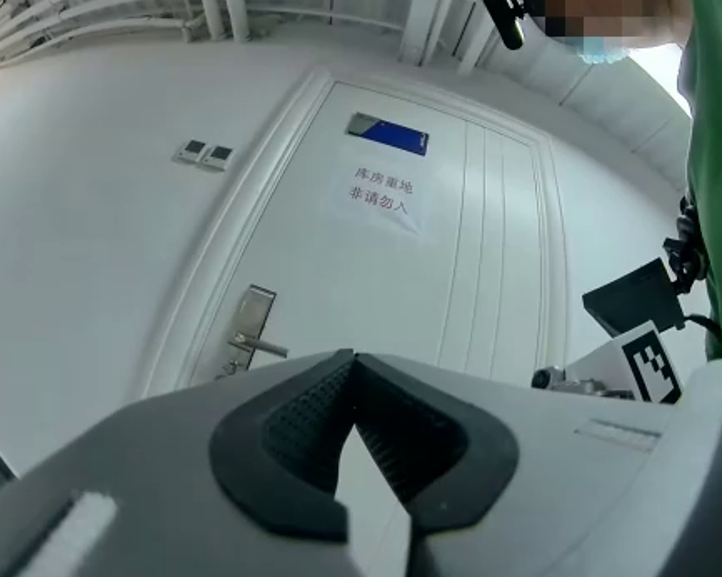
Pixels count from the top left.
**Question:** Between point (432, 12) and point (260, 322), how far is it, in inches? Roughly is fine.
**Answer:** Estimated: 51 inches.

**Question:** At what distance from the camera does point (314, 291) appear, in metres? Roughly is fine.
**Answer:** The camera is 0.62 metres from point (314, 291).

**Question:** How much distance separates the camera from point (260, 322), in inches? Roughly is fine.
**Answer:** 23 inches.

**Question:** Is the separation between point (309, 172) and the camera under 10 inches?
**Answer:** No.

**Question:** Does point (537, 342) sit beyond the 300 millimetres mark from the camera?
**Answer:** Yes.

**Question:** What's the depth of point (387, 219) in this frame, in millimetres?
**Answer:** Its depth is about 681 millimetres.

